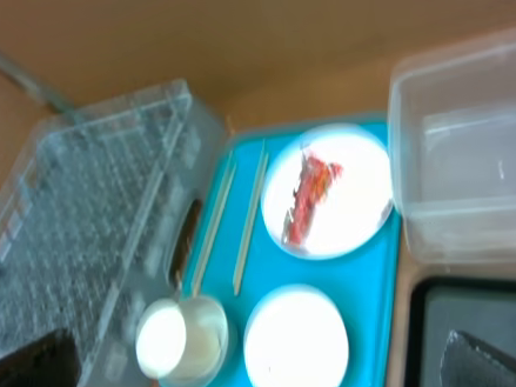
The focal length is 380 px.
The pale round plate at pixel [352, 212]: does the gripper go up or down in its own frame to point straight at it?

down

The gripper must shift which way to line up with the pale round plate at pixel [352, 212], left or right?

right

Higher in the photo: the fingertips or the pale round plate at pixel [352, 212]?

the pale round plate at pixel [352, 212]

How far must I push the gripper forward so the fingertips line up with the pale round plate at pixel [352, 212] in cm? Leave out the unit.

37.5

